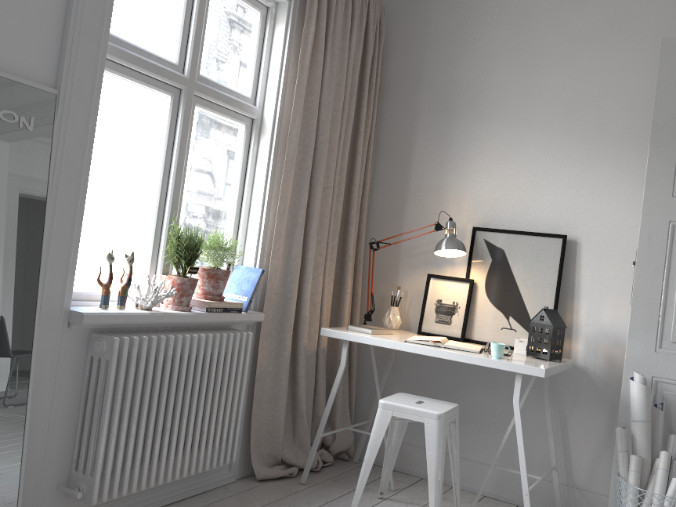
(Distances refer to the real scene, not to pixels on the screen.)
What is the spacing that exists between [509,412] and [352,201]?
139cm

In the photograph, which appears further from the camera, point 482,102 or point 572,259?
point 482,102

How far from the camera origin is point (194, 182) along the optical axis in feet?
10.2

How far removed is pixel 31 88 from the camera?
2.20 m

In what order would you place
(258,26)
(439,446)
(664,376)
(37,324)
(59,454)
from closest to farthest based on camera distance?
(37,324), (59,454), (439,446), (664,376), (258,26)

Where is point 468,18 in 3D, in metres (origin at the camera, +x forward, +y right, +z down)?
(3.89, 0.73, -1.33)

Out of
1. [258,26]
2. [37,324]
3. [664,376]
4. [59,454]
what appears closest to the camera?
[37,324]

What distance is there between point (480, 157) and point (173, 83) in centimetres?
174

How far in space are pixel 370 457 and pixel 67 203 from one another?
5.39ft

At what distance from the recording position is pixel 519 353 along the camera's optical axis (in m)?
3.36

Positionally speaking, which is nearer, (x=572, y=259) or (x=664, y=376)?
(x=664, y=376)

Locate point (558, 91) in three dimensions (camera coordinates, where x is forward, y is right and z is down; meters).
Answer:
(3.62, 1.15, -0.85)

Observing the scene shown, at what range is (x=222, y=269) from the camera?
310 cm

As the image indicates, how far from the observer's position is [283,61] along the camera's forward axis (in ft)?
11.1

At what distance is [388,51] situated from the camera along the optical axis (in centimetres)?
413

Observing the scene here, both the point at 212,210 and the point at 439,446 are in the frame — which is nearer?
the point at 439,446

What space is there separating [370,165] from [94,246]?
5.98ft

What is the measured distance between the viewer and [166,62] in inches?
112

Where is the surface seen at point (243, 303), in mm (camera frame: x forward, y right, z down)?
(3180, -433, 228)

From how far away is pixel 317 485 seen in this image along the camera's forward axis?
3468 millimetres

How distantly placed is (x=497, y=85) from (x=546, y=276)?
108cm

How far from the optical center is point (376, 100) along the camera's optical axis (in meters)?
4.03

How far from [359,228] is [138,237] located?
1485 mm
